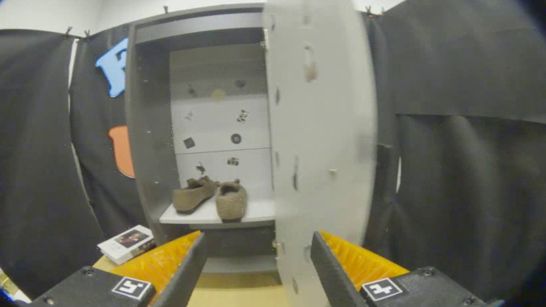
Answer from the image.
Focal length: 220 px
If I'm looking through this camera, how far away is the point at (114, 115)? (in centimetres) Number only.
90.3

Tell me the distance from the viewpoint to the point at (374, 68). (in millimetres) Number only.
1044

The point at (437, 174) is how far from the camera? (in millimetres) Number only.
818

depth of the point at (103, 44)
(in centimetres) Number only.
87.4

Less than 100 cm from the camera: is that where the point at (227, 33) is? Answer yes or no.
yes

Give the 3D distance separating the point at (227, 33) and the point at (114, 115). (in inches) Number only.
32.8

